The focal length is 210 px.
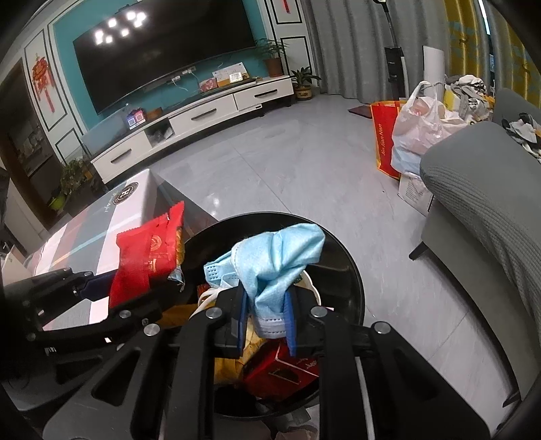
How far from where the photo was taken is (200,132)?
5.680 ft

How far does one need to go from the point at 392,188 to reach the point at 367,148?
39.9 centimetres

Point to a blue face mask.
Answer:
[274, 261]

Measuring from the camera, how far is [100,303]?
210mm

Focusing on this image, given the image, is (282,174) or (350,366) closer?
(350,366)

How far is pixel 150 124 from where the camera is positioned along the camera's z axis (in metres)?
1.440

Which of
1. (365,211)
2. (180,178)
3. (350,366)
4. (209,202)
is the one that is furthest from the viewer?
(180,178)

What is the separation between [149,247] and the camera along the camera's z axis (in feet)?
0.398

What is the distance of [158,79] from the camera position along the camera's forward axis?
1415 millimetres

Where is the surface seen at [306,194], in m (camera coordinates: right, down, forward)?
(0.171, -0.115, 0.928)

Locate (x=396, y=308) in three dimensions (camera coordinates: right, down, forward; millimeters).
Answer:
(379, 261, 490)

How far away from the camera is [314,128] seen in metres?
1.423

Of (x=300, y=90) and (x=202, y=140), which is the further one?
(x=300, y=90)

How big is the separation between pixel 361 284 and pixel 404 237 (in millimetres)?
641

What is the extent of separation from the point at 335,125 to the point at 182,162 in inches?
48.36

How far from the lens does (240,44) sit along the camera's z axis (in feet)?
4.892

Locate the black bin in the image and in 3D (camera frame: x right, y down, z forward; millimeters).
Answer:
(342, 257), at (73, 37, 195)

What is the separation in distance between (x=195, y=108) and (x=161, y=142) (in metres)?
0.427

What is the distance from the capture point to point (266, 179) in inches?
42.17
